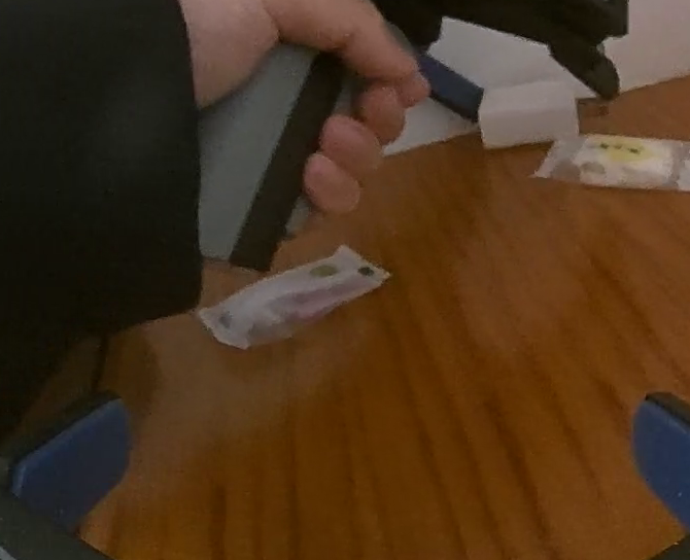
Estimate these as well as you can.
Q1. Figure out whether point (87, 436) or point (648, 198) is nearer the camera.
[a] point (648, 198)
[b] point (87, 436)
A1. [b] point (87, 436)

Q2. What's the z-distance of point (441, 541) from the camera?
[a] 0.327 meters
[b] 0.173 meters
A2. [b] 0.173 meters

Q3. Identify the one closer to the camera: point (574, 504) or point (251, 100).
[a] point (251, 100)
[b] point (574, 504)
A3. [b] point (574, 504)

